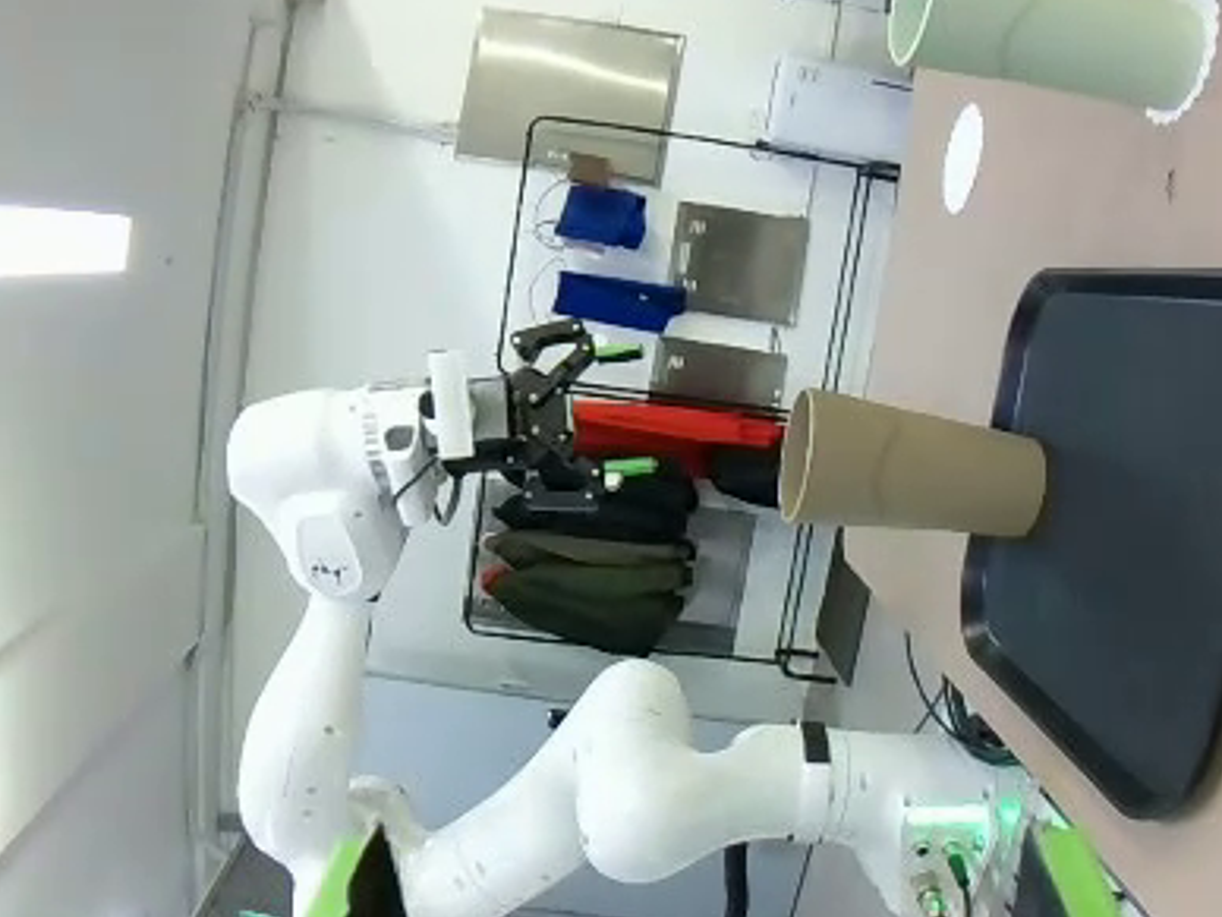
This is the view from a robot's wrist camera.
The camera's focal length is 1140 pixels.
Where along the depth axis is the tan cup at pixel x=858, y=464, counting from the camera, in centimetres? 67 centimetres
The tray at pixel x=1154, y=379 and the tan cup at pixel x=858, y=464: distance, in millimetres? 183 millimetres
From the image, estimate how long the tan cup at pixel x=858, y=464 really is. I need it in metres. 0.17 metres
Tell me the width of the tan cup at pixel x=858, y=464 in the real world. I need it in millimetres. 70 millimetres
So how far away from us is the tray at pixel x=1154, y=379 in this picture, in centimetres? 57 centimetres
